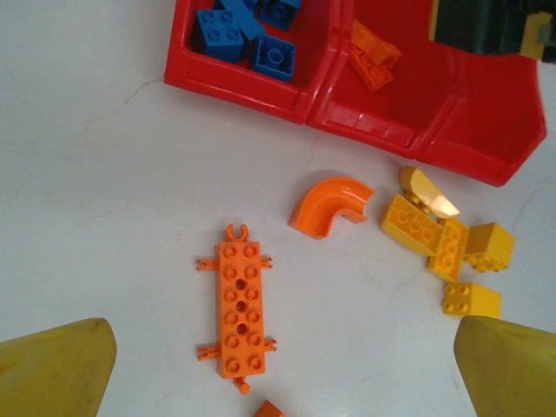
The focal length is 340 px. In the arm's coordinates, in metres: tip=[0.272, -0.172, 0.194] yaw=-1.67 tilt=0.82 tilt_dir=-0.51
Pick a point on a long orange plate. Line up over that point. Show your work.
Long orange plate: pixel (238, 308)
Spot straight below the gripper: (188, 318)
Offset right in the picture ≈ 0.033 m
Offset up in the picture ≈ 0.007 m
Picture right, in the arm's axes = (cos(yaw), sin(yaw)) = (cos(-1.67), sin(-1.67)) = (-0.099, -0.995)
Picture up, in the arm's axes = (-sin(yaw), cos(yaw)) = (0.995, -0.099)
Move = offset right × picture right + offset up × picture up = 0.033 × (-0.099, -0.995) + 0.007 × (0.995, -0.099) = (0.004, -0.034) m
Goal = tip + move = (0.272, -0.172) + (0.004, -0.034) = (0.276, -0.206) m
Distance to move = √(0.004² + (-0.034)²) = 0.034 m
Already lined up (within 0.02 m)? 0.034 ≥ 0.02, so no
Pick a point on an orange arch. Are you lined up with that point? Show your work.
Orange arch: pixel (330, 205)
Spot straight below the gripper: (188, 318)
Offset right in the picture ≈ 0.114 m
Offset up in the picture ≈ 0.095 m
Picture right, in the arm's axes = (cos(yaw), sin(yaw)) = (cos(-1.67), sin(-1.67)) = (-0.099, -0.995)
Picture up, in the arm's axes = (-sin(yaw), cos(yaw)) = (0.995, -0.099)
Move = offset right × picture right + offset up × picture up = 0.114 × (-0.099, -0.995) + 0.095 × (0.995, -0.099) = (0.083, -0.123) m
Goal = tip + move = (0.272, -0.172) + (0.083, -0.123) = (0.355, -0.295) m
Distance to move = √(0.083² + (-0.123)²) = 0.148 m
Lined up (within 0.02 m)? 0.148 ≥ 0.02, so no
